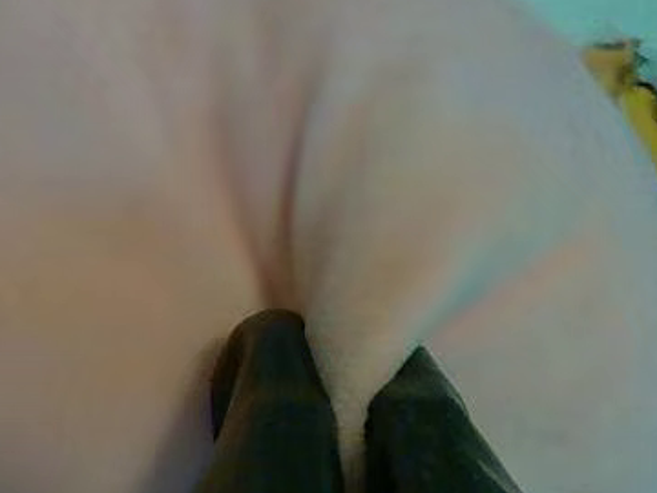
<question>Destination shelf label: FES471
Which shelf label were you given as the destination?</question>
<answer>The destination shelf label is FES471.</answer>
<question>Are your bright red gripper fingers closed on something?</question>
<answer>My gripper fingers are dark, nearly black, not bright red, and they seem to be pinching soft pale material.</answer>
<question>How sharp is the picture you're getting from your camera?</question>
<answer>Blurry and low in detail.</answer>
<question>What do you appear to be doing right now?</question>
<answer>I seem to be grasping a soft, pale item by pinching a fold of it, perhaps to pick it up or move it.</answer>
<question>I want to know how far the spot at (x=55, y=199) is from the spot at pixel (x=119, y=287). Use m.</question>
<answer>Best guess: 0.015m.</answer>
